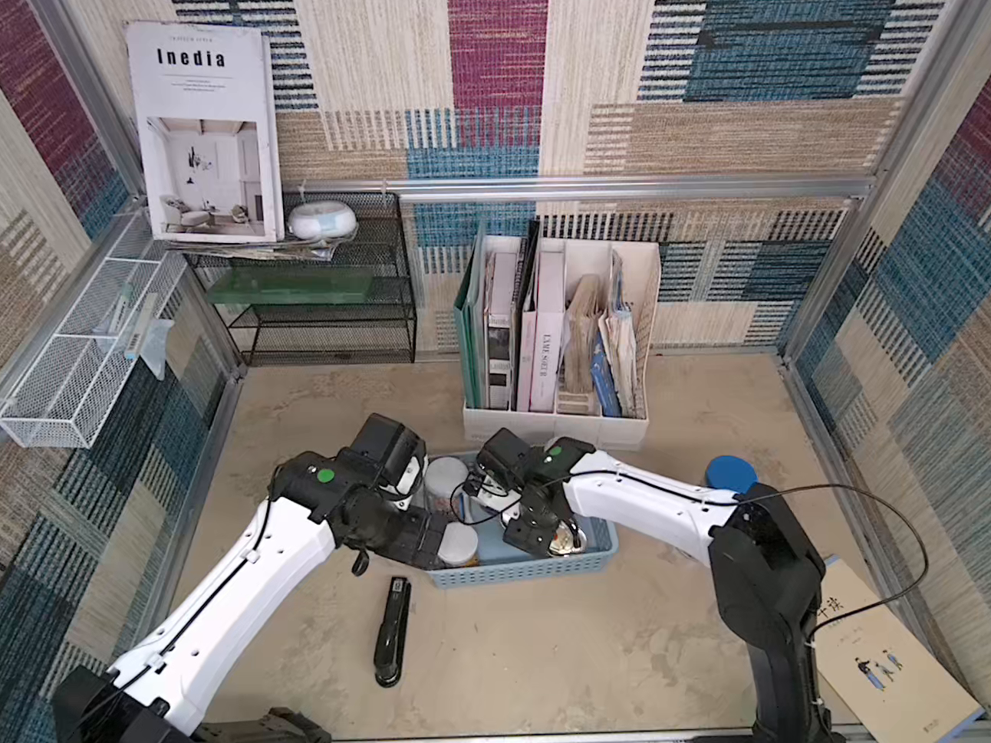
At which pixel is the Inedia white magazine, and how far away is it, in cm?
(205, 94), 77.4 cm
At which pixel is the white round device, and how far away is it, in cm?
(317, 220), 87.6 cm
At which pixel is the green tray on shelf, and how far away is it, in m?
(315, 285), 1.041 m
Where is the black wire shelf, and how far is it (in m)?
(336, 285), 1.048 m
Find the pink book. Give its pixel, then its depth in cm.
(541, 347), 97.7 cm
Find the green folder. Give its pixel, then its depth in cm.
(469, 307), 86.7 cm
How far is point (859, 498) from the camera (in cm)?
105.4
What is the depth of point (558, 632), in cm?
86.9
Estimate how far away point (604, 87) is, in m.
0.855
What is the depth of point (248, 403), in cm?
116.5
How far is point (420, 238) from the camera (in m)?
1.056
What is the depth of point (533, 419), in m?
1.045
